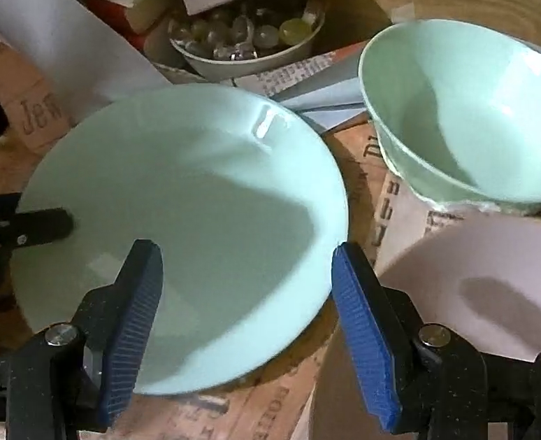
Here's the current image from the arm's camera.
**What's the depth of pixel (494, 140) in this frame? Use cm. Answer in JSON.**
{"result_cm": 23.7}

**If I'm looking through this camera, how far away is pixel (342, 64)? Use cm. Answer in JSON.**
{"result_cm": 25.0}

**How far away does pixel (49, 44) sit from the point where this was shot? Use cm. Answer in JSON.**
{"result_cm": 22.7}

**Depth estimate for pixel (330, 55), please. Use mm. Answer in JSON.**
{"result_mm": 248}

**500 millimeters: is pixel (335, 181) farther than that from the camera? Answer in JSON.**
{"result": false}

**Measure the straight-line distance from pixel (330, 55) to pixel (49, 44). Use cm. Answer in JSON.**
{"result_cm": 17.7}

